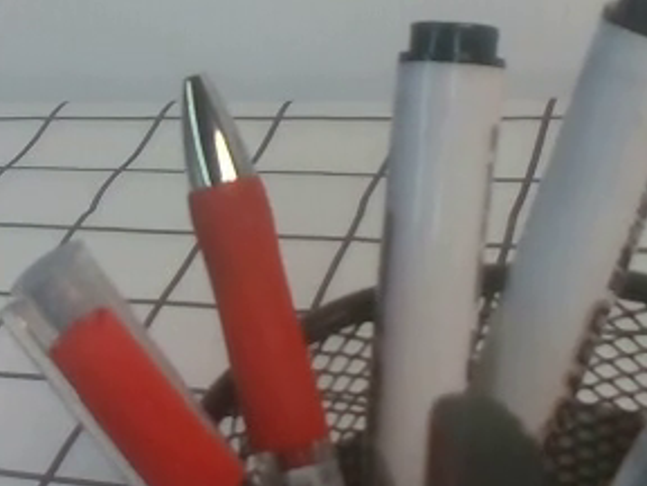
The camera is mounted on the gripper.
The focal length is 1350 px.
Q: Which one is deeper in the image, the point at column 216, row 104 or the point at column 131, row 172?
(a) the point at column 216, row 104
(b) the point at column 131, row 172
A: (b) the point at column 131, row 172
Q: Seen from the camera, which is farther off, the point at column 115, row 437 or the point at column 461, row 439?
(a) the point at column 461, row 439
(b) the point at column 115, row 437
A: (b) the point at column 115, row 437
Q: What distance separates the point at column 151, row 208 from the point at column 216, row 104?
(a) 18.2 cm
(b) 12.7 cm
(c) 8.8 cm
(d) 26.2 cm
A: (d) 26.2 cm
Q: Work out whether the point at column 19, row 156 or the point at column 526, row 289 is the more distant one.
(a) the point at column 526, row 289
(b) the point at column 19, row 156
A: (b) the point at column 19, row 156
